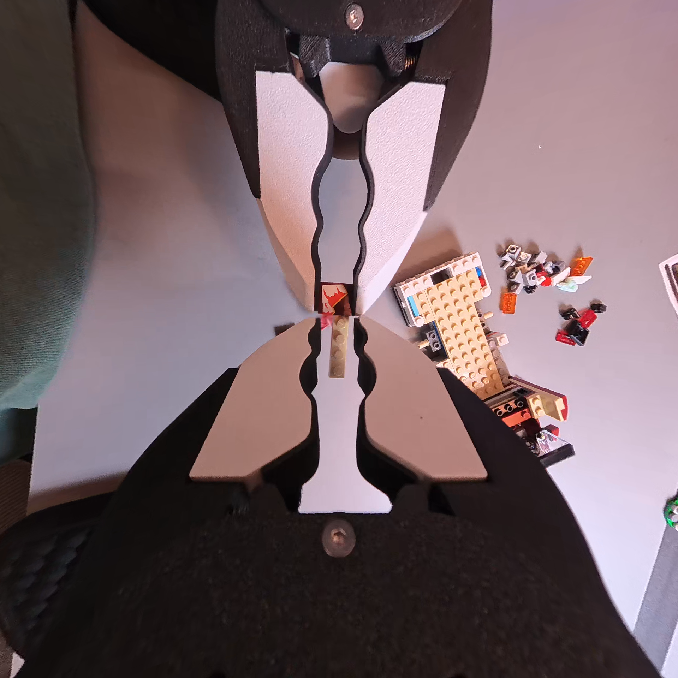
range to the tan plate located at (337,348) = 145 millimeters
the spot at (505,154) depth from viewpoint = 222 millimeters
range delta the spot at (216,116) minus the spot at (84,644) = 163 millimeters
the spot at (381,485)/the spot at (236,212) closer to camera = the spot at (381,485)
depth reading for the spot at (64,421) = 217 millimeters
